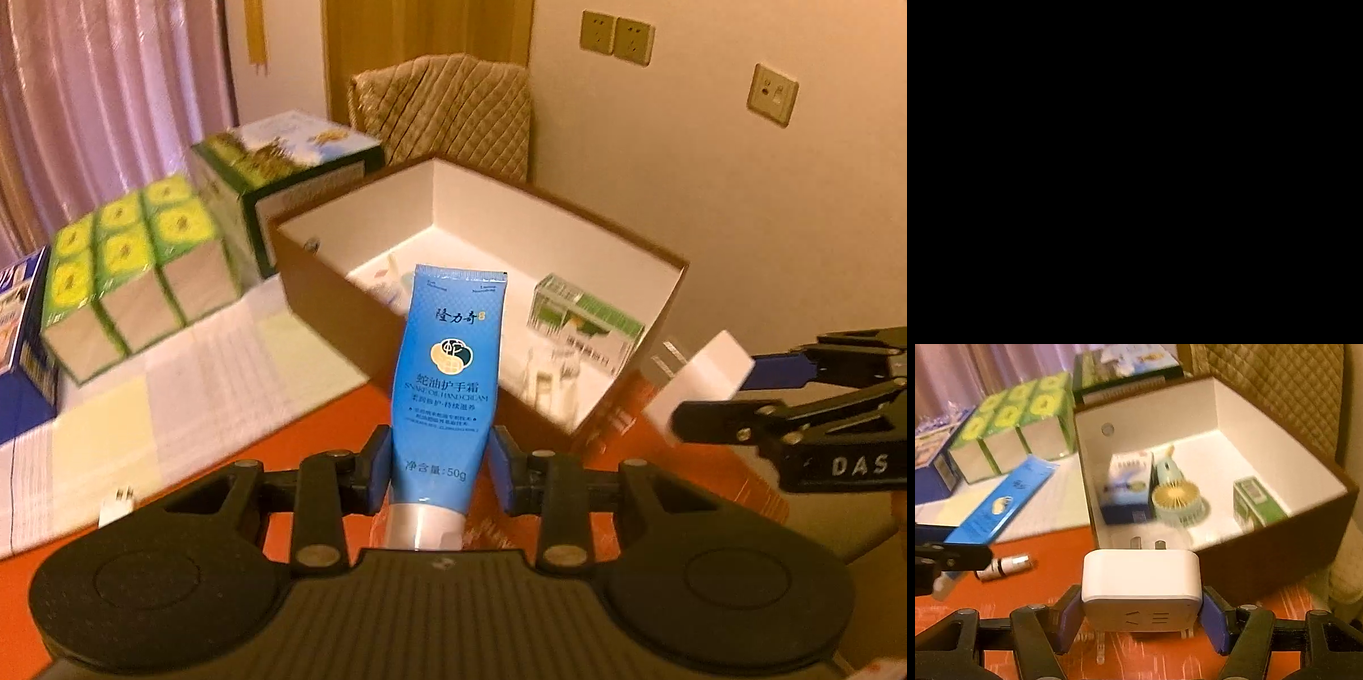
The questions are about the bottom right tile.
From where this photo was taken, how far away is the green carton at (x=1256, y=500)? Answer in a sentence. From the lens, the green carton at (x=1256, y=500) is about 34.2 centimetres away.
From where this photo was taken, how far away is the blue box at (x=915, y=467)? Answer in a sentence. From the lens, the blue box at (x=915, y=467) is about 53.7 centimetres away.
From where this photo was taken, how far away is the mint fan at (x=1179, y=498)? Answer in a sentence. From the lens, the mint fan at (x=1179, y=498) is about 40.4 centimetres away.
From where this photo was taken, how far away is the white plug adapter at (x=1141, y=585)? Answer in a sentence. From the lens, the white plug adapter at (x=1141, y=585) is about 12.3 centimetres away.
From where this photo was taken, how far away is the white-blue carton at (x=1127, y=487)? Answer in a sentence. From the lens, the white-blue carton at (x=1127, y=487) is about 43.0 centimetres away.
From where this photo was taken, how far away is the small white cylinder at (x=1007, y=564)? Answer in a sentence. From the lens, the small white cylinder at (x=1007, y=564) is about 40.3 centimetres away.
